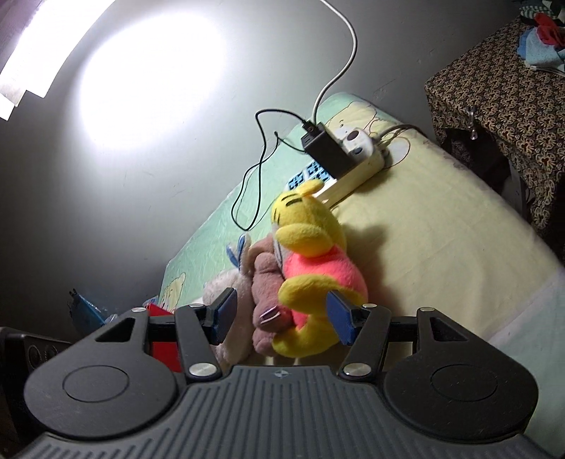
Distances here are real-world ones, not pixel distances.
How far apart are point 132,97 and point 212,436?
72.3 cm

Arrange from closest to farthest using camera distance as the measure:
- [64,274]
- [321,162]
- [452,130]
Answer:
1. [321,162]
2. [452,130]
3. [64,274]

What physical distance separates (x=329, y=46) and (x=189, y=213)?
1.985 ft

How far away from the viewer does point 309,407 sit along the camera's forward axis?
1.75 inches

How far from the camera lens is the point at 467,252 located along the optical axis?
7.13 inches

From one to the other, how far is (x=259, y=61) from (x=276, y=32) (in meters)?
0.086

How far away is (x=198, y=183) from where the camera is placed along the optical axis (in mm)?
705

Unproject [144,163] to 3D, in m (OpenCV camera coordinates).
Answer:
(-0.384, -0.180, 0.644)

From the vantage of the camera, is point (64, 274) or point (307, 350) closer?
point (307, 350)

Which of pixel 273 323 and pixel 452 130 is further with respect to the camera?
pixel 452 130

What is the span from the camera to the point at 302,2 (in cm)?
45.9

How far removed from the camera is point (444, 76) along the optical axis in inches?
19.57

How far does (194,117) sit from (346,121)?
0.376 metres

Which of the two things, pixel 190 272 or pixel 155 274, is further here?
pixel 155 274

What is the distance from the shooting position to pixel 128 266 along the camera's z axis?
83.6 cm

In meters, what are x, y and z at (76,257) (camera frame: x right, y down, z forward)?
(-0.790, 0.111, 0.780)

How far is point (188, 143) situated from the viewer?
63.6cm

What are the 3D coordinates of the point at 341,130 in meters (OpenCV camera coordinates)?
(0.107, -0.181, 0.457)

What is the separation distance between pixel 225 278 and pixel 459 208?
0.273 meters

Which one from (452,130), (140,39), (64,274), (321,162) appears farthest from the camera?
(64,274)

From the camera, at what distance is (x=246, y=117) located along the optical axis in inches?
24.45

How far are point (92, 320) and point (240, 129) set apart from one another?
3.282ft

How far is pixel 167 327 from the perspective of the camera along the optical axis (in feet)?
0.264
